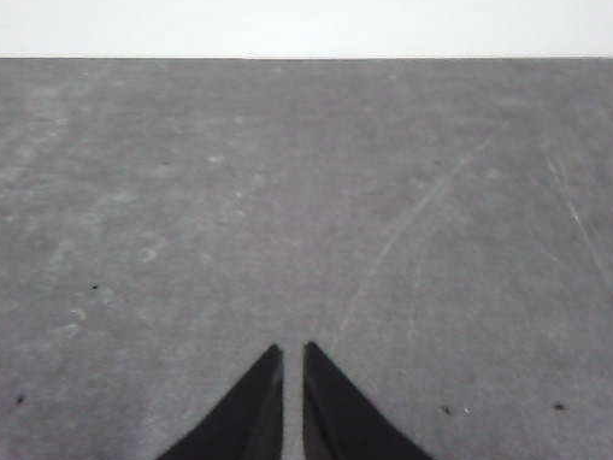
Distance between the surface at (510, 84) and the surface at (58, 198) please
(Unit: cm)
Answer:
roughly 50.1 cm
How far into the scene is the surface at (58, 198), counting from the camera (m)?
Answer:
roughly 0.399 m
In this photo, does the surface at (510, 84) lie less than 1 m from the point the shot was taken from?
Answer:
yes
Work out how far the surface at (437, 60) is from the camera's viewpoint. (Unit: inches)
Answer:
roughly 27.7 in
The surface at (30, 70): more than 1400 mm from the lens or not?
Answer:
no
